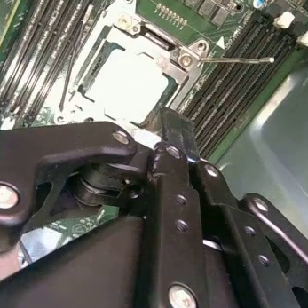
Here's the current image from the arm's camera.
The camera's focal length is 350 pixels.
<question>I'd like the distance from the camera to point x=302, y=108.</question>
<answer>Approx. 22.7 cm</answer>
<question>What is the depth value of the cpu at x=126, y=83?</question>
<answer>Approx. 23.4 cm</answer>
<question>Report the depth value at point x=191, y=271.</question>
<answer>Approx. 7.0 cm</answer>
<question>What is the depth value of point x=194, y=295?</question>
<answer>Approx. 6.5 cm</answer>
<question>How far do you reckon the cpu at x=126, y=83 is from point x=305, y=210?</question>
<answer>Approx. 13.4 cm</answer>
